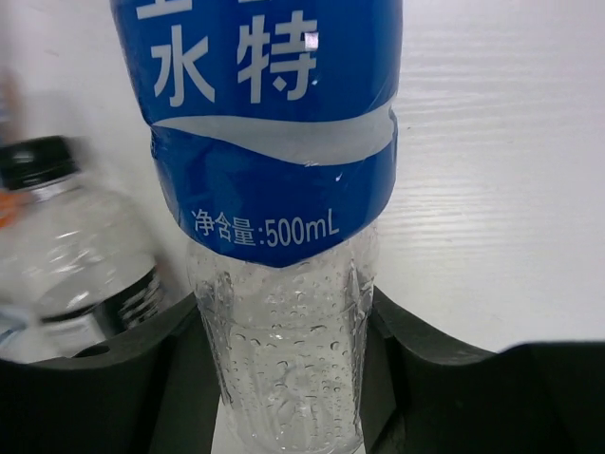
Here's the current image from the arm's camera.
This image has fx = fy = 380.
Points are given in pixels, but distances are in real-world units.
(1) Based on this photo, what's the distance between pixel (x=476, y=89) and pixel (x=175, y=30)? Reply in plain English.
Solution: Just about 14.6 centimeters.
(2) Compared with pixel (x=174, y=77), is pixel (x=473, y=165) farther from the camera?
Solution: Yes.
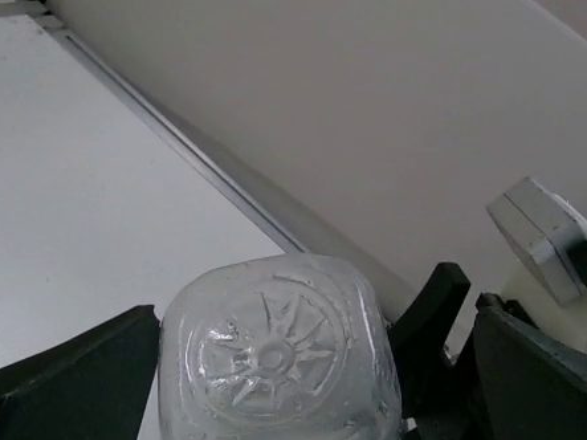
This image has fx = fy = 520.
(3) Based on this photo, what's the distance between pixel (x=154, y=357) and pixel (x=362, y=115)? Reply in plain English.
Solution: Just about 62.6 centimeters.
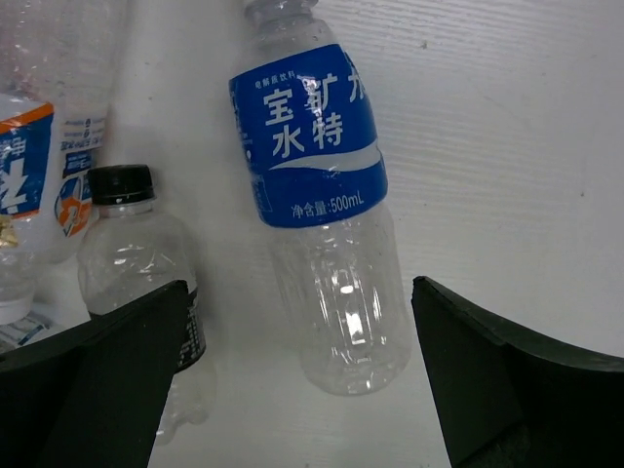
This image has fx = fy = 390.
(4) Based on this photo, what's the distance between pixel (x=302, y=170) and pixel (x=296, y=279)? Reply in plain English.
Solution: Just about 10.0 centimeters.
